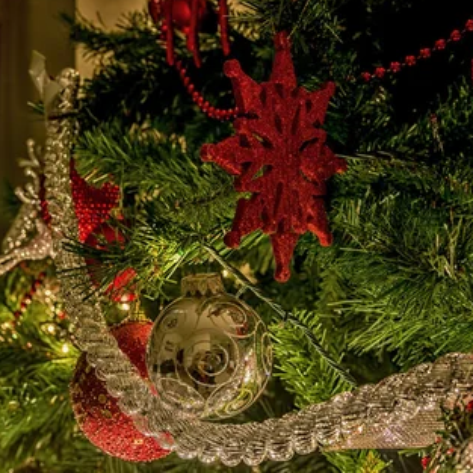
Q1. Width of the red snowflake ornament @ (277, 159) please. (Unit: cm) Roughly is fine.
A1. 8 centimeters.

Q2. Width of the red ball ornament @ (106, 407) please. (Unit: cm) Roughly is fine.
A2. 8 centimeters.

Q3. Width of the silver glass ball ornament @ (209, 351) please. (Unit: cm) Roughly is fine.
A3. 7 centimeters.

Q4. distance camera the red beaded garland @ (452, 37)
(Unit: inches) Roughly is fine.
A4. 30 inches.

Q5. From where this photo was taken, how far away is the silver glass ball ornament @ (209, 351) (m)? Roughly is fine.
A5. 0.70 meters.

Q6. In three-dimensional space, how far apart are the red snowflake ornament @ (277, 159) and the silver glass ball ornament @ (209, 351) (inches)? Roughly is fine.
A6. 5 inches.

